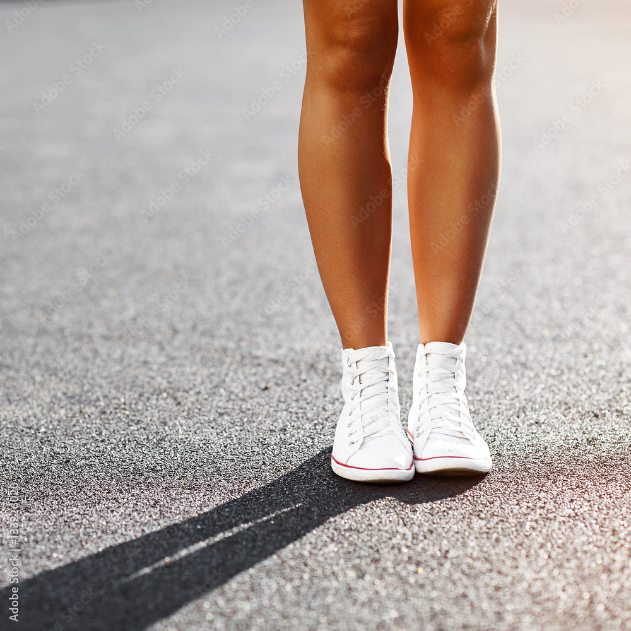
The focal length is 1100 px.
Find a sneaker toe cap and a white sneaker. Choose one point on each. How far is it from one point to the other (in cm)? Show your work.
Sneaker toe cap: at (455, 449), depth ≈ 125.0 cm
White sneaker: at (371, 420), depth ≈ 127.8 cm
Difference across the image ≈ 9.9 cm
Depth difference = 127.8 - 125.0 = 2.8 cm
Straight-line distance = sqrt(difference across the image^2 + depth difference^2) = sqrt(9.9^2 + 2.8^2) = 10.3 cm
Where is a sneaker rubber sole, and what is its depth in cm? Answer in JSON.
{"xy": [372, 473], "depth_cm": 124.1}
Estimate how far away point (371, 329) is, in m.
1.29
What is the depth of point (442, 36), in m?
1.24
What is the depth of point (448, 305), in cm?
129.5
